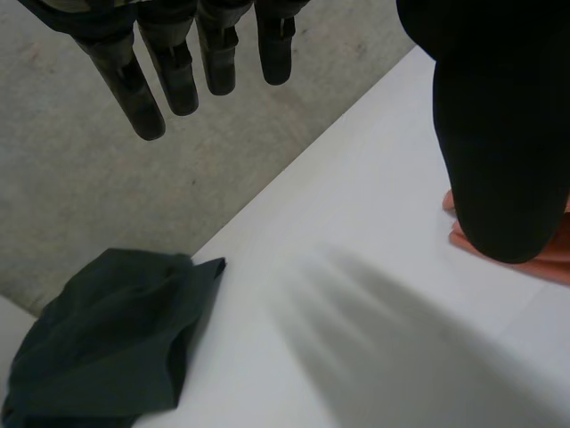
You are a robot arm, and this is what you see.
Question: Estimate the camera's range to pixel <238, 184>. (in centimetres) A rough figure will do.
Answer: The range from the camera to pixel <238, 184> is 67 centimeters.

Question: What's the depth to pixel <281, 122>, in centimetres? A rough figure will do.
Answer: The camera is separated from pixel <281, 122> by 67 centimeters.

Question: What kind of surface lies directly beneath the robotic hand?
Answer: A smooth white tabletop.

Question: From where this photo was taken, how far away is the crumpled dark garment @ <108, 339>, in centimetres? A rough figure will do.
Answer: From the look of it, the crumpled dark garment @ <108, 339> is 38 centimeters from the camera.

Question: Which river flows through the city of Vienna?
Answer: The Danube flows through the city of Vienna.

Question: Compare pixel <397, 24> with pixel <136, 369>: which one is closer to the camera?
Answer: Out of pixel <397, 24> and pixel <136, 369>, closest to the camera is pixel <136, 369>.

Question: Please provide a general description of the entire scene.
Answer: A black robotic hand with several fingers extends over a white surface, casting a soft shadow upon it. A crumpled dark cloth lies at the lower left, and a reddish-orange, fabric-like item is partly visible at the right. A mottled grey floor can be seen beyond the edge of the surface.

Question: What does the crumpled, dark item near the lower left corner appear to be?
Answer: A piece of dark fabric.

